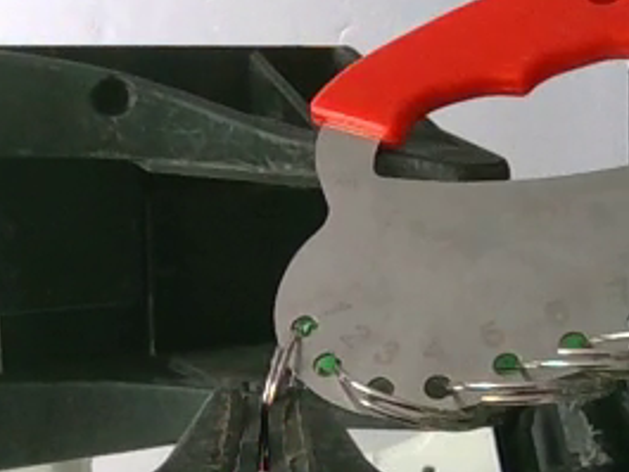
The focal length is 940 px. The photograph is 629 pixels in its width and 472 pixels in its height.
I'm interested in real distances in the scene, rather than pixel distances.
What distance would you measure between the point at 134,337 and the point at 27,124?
55 mm

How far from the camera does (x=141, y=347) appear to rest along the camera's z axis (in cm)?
21.7

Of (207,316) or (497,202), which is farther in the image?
(207,316)

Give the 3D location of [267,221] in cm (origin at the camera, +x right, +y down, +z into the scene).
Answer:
(-1.1, -0.3, 21.4)

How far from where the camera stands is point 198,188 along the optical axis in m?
0.213

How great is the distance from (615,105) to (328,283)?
622 millimetres

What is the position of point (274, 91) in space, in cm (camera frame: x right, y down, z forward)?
(-0.9, -3.2, 21.1)

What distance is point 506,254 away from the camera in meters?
0.165

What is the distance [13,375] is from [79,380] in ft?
0.058

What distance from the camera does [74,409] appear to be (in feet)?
0.661

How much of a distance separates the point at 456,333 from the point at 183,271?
7.8 centimetres

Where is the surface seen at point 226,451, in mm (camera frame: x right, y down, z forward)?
(-11, 26, 110)

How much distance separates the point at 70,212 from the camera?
0.206 meters

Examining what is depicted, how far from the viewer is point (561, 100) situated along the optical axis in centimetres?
73.4

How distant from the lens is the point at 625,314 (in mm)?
160

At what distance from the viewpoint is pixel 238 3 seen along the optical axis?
72.6 cm

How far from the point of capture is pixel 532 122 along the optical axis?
73.9 cm

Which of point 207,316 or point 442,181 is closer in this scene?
point 442,181

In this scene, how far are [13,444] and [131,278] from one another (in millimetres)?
46

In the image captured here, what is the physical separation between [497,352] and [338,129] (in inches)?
2.02
